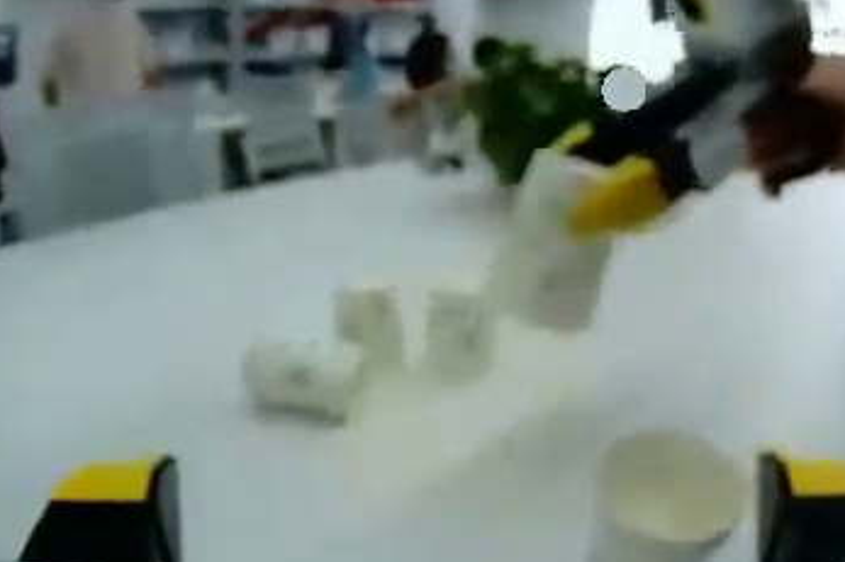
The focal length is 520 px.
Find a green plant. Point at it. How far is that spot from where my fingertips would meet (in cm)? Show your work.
Where the fingertips would meet: pixel (446, 441), depth: about 12.4 cm
Green plant: pixel (529, 98), depth: about 77.5 cm
Forward = object depth - fingertip depth = 77.5 - 12.4 = 65.1 cm
Right of the fingertips: about 11.5 cm
Down from the fingertips: about -27.1 cm
Distance = sqrt(forward^2 + right^2 + down^2) = sqrt(65.1^2 + 11.5^2 + (-27.1)^2) = 71.4 cm
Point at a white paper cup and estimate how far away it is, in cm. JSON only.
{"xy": [670, 492], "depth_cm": 19.3}
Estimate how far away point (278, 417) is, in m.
0.382
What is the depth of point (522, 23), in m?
6.117
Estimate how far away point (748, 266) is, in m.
0.686
